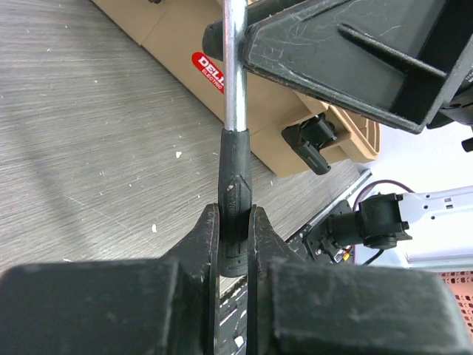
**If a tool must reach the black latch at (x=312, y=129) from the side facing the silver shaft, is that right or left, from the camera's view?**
Left.

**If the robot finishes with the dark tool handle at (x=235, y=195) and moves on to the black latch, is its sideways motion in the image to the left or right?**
Right.

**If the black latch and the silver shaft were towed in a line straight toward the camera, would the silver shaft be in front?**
Yes.

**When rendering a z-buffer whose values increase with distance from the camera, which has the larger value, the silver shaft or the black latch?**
The black latch.

